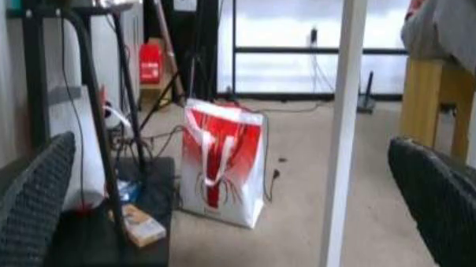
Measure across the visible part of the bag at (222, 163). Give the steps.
True size ≈ 29.4 cm
Endpoints: (182, 161), (263, 166)
Size in pixels = √((263 − 182)² + (166 − 161)²) = 81 px
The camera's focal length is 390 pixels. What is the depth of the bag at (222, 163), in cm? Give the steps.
Distance = focal length × true size ÷ size in pixels = 390 × 29.4 ÷ 81 = 141.6 cm
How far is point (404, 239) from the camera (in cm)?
132.3
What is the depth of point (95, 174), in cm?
117.5
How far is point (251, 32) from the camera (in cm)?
295.8
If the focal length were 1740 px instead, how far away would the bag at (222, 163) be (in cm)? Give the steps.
Distance = focal length × true size ÷ size in pixels = 1740 × 29.4 ÷ 81 = 631.6 cm
